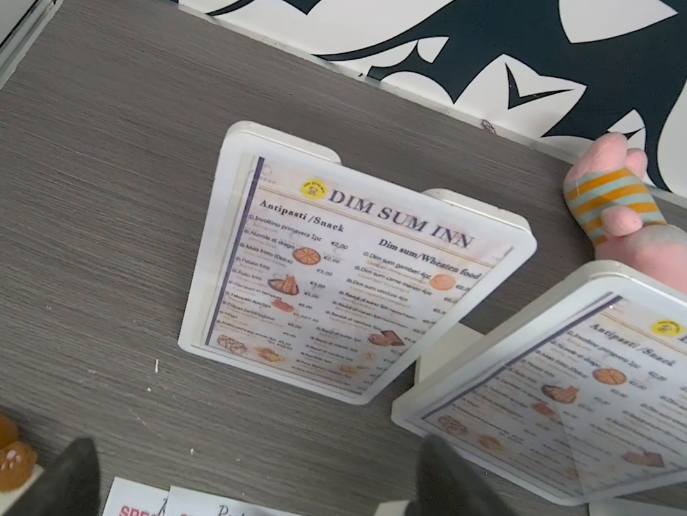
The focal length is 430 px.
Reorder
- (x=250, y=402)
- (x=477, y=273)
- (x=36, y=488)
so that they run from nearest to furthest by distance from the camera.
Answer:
(x=36, y=488), (x=477, y=273), (x=250, y=402)

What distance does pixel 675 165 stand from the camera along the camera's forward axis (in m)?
0.64

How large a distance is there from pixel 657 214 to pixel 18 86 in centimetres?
66.6

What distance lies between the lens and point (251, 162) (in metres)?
0.21

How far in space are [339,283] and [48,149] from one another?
12.32 inches

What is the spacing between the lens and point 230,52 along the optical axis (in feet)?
1.57

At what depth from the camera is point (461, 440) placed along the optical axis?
1.296 feet

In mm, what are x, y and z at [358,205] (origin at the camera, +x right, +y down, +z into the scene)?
(6, -26, 230)

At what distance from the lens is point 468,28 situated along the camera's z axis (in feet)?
1.67

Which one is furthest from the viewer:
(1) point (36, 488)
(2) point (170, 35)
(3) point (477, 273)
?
(2) point (170, 35)

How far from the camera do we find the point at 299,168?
214 millimetres

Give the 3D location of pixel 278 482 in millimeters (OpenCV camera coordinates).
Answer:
(-54, 163, 346)

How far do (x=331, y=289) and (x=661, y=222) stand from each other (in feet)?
1.30

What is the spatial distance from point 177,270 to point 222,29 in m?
0.30

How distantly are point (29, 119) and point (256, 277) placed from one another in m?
0.30

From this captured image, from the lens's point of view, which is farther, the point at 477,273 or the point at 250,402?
the point at 250,402

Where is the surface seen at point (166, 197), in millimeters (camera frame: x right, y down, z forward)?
(-171, -54, 389)

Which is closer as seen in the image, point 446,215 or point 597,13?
point 446,215

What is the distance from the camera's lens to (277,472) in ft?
1.14

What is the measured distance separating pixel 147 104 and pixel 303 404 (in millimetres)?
321

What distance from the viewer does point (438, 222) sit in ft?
0.78

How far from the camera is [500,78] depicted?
0.56 m

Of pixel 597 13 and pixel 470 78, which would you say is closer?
pixel 597 13
